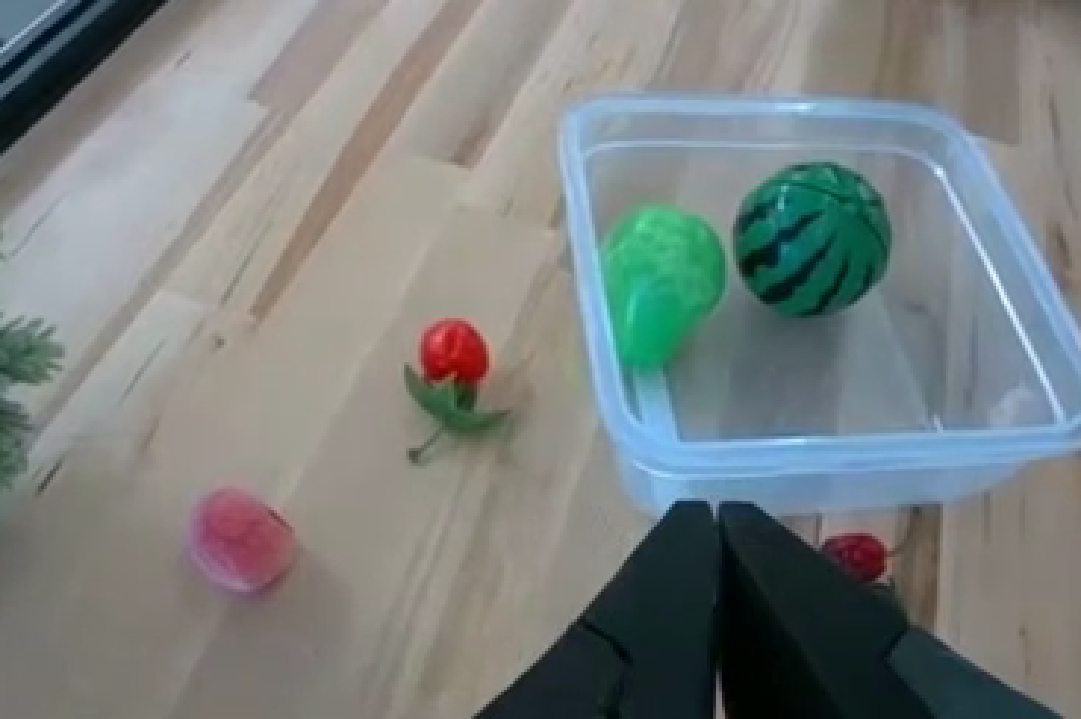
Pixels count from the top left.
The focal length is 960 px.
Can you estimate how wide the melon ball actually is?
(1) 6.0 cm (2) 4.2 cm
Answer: (1) 6.0 cm
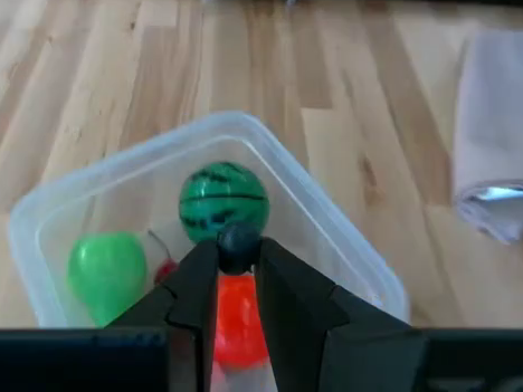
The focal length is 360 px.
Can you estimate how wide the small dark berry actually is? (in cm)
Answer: 1.1 cm
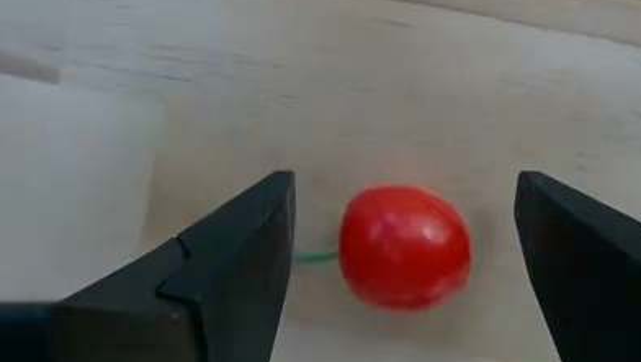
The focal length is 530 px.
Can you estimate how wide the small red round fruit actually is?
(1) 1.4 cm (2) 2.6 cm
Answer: (2) 2.6 cm
